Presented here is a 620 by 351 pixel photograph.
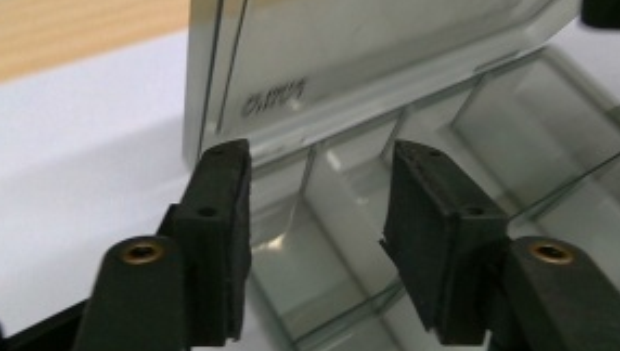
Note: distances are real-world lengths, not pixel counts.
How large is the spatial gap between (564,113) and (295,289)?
16.7 cm

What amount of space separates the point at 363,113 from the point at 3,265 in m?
0.162

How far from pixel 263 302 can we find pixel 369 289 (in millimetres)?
60

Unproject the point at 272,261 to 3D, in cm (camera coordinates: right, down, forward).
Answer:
(-1.7, 3.8, 20.6)

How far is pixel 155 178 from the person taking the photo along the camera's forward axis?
0.718 feet

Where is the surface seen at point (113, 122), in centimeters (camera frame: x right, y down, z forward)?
(-9.9, -2.7, 23.2)

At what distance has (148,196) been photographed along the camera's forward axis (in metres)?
0.214

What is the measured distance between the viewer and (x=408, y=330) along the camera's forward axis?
0.185 meters

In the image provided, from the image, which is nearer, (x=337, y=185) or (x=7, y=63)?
(x=337, y=185)

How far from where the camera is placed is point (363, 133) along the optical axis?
21.1cm

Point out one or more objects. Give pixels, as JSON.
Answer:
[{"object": "lid", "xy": [373, 18]}]

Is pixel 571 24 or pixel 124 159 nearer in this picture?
pixel 124 159

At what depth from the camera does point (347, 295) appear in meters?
0.203

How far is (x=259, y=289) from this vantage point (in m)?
0.158

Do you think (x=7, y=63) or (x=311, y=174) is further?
(x=7, y=63)

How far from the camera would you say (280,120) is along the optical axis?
0.191 m

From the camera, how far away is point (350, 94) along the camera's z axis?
20.4 centimetres

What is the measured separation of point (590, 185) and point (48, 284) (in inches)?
8.98
